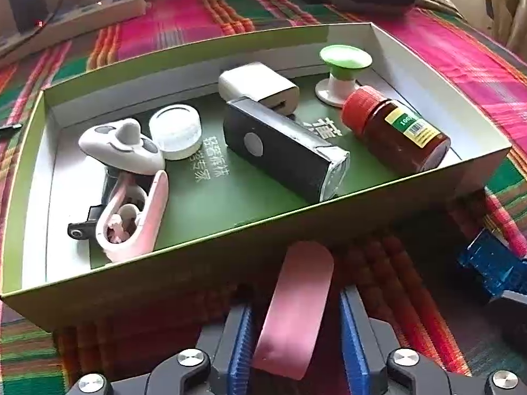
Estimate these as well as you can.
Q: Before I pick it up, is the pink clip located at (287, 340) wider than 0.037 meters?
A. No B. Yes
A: A
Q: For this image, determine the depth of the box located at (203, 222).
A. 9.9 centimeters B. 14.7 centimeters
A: B
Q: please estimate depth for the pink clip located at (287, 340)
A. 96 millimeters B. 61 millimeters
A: A
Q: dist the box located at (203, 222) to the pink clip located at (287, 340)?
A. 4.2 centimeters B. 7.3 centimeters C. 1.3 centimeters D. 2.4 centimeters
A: B
